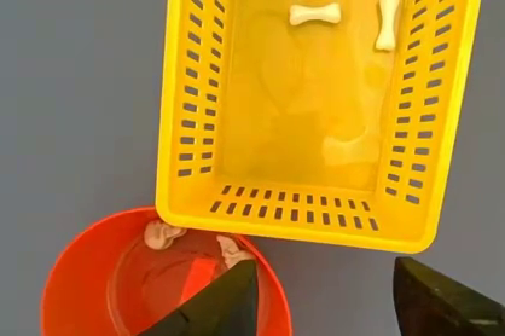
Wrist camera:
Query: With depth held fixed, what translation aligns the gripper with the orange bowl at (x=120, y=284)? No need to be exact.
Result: Left 10 cm; down 6 cm
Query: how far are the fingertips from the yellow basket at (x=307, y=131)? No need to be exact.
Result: ~11 cm
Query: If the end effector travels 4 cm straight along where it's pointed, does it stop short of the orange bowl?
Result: Yep
